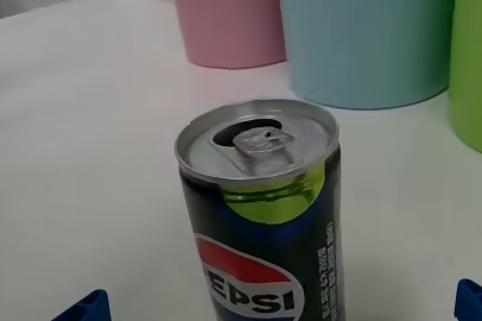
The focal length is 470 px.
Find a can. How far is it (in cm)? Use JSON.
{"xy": [264, 201], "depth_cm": 13.1}
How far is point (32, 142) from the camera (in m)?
0.39
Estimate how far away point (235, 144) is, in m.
0.15
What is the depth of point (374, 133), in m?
0.35
